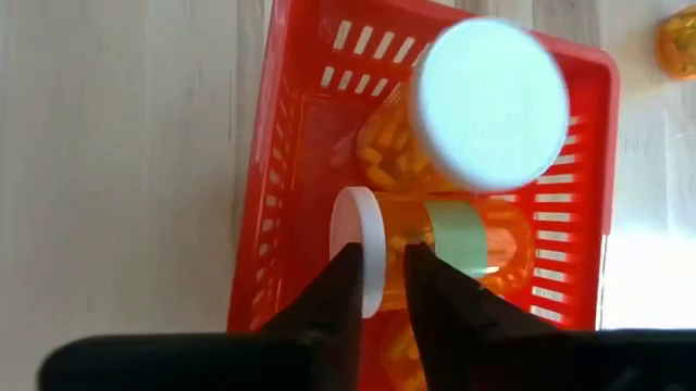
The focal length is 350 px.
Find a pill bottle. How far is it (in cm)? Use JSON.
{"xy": [426, 223], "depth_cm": 10.5}
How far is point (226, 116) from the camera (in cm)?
13.7
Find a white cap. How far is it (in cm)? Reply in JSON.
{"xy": [489, 109], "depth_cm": 8.7}
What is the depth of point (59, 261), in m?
0.122
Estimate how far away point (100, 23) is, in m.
0.127
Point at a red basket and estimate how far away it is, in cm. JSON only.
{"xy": [330, 80], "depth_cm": 13.7}
